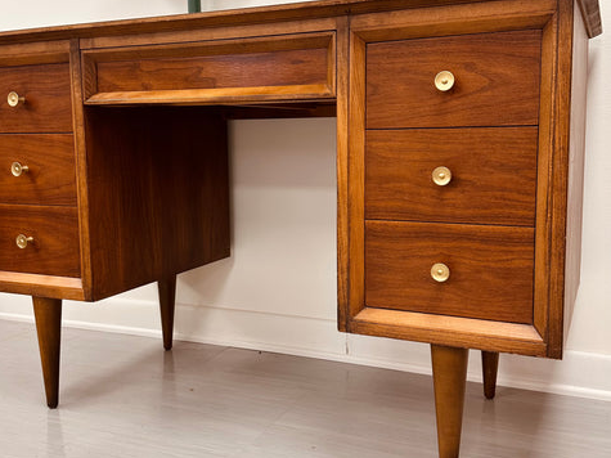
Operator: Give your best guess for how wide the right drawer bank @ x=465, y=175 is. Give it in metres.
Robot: roughly 0.354 m
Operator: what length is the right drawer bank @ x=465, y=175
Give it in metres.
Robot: 0.519 m end to end.
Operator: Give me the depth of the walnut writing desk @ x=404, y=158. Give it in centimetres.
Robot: Looks like 154.3 cm.
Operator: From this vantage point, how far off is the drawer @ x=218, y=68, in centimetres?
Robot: Somewhere near 167.1 cm.
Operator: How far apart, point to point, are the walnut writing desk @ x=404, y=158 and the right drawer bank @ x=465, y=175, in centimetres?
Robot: 9.9 cm
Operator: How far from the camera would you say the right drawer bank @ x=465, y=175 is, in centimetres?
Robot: Looks like 150.5 cm.
